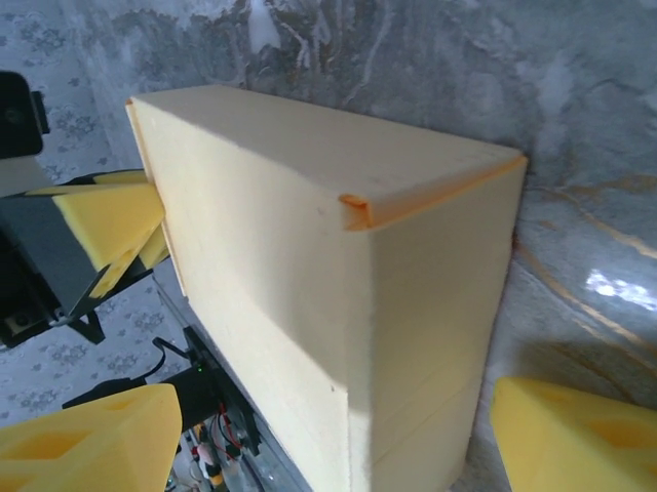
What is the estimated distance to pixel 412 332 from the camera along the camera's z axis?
7.5 centimetres

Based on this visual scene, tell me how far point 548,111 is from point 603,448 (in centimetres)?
5.6

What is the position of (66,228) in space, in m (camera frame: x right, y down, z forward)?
(-0.111, -0.008, 0.168)

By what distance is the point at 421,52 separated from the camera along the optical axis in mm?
88

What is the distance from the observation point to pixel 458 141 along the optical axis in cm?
8.3

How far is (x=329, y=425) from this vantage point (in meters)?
0.098

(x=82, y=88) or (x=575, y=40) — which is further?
(x=82, y=88)

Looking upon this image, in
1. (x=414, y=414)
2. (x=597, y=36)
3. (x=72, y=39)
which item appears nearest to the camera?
(x=597, y=36)

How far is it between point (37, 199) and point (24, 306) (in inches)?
2.52

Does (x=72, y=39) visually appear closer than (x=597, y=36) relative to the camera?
No

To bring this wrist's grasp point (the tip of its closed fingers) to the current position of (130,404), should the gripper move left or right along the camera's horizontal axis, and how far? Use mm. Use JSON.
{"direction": "left", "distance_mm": 41}

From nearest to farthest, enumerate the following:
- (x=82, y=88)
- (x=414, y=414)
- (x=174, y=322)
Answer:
(x=414, y=414) < (x=82, y=88) < (x=174, y=322)

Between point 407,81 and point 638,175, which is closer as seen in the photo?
point 638,175

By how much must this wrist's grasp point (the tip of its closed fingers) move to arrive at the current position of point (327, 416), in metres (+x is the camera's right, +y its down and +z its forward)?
(-0.002, 0.006, 0.003)

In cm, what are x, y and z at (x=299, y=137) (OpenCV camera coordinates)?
(-0.7, -2.5, 9.2)

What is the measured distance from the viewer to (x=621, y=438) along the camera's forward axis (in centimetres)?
7.0

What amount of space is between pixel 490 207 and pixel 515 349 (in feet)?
0.132

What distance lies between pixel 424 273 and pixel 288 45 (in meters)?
0.095

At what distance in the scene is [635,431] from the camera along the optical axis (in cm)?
6.9

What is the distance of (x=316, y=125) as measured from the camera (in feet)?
0.335

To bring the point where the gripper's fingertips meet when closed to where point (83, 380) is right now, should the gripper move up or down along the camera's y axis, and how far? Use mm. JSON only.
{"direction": "down", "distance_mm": 195}

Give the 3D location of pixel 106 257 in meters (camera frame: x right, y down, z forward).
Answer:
(-0.096, 0.005, 0.170)

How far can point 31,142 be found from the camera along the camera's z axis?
0.214 metres

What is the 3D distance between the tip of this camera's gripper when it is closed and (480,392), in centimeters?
4.4

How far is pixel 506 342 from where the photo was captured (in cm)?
9.6

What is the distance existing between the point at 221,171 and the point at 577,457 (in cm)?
9.4

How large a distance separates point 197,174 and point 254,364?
68 millimetres
